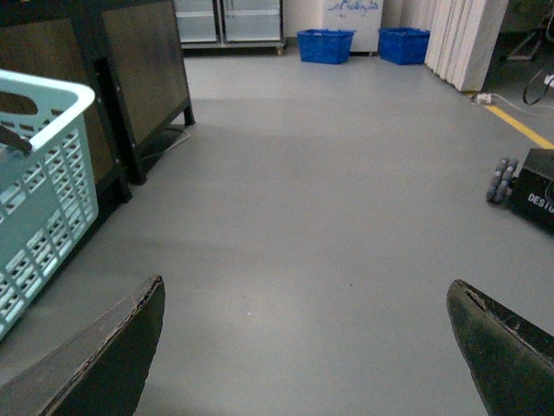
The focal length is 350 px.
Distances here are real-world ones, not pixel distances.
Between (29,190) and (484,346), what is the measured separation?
41.5 cm

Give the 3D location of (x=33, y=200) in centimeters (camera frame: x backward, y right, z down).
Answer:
(-36.0, -25.7, -1.2)

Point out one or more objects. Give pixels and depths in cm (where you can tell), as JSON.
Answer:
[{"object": "white curtain", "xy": [458, 39]}, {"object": "basket", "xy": [42, 199], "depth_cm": 37.4}, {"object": "dark cabinet", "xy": [143, 77]}]

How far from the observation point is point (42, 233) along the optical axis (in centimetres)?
38.9

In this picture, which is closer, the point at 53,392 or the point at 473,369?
the point at 53,392

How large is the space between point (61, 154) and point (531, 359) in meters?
0.44

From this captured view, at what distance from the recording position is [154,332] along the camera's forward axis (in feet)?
0.29

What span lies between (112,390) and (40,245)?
41.6 centimetres

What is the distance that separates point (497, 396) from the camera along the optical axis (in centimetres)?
8.0

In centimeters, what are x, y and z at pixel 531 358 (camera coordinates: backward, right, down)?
(-7.0, 5.2, 3.0)

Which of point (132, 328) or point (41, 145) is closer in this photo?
point (132, 328)

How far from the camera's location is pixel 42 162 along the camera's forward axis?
1.155ft

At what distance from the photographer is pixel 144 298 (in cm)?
8.5

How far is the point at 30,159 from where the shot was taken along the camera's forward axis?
334 mm

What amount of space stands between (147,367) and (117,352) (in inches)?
0.69

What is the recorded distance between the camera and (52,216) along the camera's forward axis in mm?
395

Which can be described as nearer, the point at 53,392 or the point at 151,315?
the point at 53,392

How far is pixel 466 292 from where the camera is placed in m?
0.09
